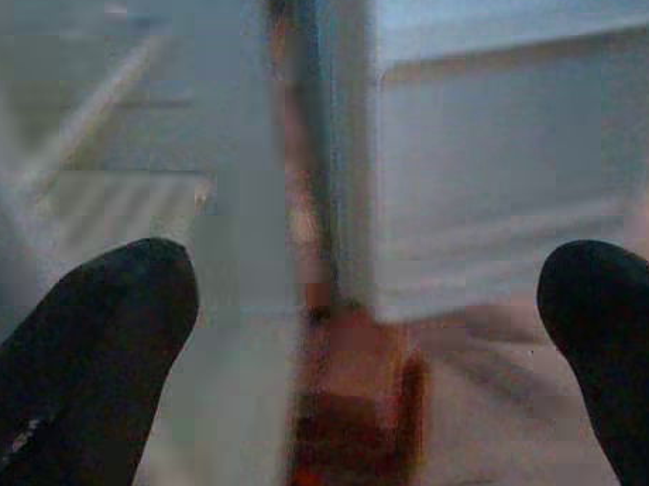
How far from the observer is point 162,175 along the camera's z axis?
1.915 feet

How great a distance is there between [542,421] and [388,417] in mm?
288

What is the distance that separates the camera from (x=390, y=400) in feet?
2.600

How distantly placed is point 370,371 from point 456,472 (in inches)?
9.24

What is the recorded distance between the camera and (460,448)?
0.905 metres

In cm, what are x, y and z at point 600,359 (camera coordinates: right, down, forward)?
(4.2, 1.8, 8.6)

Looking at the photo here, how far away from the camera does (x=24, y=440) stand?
0.061m

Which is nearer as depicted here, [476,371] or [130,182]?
[130,182]

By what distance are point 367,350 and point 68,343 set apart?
77.9 centimetres

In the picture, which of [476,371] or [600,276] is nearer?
[600,276]

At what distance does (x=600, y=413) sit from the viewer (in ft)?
0.282

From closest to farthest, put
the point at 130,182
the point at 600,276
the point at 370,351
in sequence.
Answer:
the point at 600,276 < the point at 130,182 < the point at 370,351

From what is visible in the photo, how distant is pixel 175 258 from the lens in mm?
96

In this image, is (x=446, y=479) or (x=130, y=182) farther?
(x=446, y=479)

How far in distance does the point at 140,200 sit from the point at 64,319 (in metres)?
0.498

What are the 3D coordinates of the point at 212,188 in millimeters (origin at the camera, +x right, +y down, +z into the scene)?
(-117, -58, 605)

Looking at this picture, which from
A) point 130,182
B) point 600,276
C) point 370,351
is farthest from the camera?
point 370,351

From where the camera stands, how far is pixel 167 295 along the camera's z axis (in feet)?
0.298

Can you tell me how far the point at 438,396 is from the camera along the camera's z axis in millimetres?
962

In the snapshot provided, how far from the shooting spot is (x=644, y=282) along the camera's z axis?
82 millimetres

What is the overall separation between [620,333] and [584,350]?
1.2cm

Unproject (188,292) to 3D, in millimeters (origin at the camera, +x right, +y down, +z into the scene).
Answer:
(-24, 9, 104)
